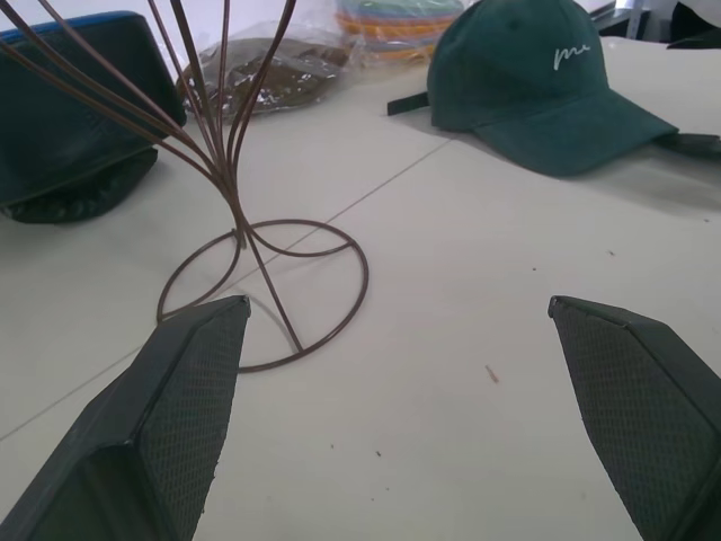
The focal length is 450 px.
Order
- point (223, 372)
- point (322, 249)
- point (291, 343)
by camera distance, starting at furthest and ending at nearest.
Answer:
point (322, 249), point (291, 343), point (223, 372)

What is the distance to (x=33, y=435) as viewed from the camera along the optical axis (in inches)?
9.90

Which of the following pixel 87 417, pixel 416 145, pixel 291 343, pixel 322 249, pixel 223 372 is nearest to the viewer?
pixel 87 417

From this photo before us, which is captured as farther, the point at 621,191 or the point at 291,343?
the point at 621,191

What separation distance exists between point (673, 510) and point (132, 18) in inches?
18.02

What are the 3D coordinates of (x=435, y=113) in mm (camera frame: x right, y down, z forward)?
(77, -165, 457)

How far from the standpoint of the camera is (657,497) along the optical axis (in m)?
0.068

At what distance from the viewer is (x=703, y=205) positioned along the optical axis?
1.084 feet

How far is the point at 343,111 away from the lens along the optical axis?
538 millimetres

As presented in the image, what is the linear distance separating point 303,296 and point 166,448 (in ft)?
0.811

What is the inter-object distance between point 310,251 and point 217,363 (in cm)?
26.5

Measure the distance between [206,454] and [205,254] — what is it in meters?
0.304

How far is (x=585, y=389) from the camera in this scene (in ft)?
0.293

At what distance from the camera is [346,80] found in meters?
0.587

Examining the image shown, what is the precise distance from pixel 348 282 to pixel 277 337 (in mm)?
64

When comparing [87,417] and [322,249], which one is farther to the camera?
[322,249]

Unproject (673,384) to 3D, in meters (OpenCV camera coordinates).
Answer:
(0.045, 0.016, 0.063)

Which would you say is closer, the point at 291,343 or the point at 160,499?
the point at 160,499

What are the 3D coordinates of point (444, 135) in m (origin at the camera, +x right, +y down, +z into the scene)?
(0.087, -0.144, 0.462)

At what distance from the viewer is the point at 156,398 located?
6.0 centimetres

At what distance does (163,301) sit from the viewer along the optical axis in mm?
320

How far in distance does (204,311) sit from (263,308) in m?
0.224

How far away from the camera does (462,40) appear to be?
0.423 metres
